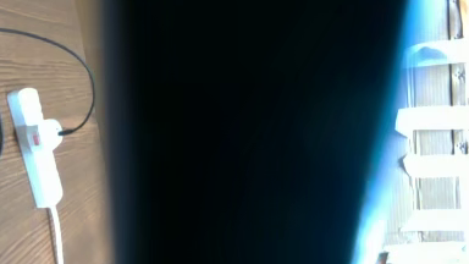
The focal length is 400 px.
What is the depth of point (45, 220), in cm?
71.0
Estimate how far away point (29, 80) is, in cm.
71.4
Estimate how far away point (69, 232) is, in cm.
78.3
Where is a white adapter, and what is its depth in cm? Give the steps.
Location: (38, 130)
Edges: (27, 88), (58, 202)
Size in the image = √((58 - 27)² + (202 - 88)²) = 118 px
Actual size ≈ 20.5 cm
Distance = focal length · actual size / size in the image = 400 · 20.5 / 118 = 69.5 cm
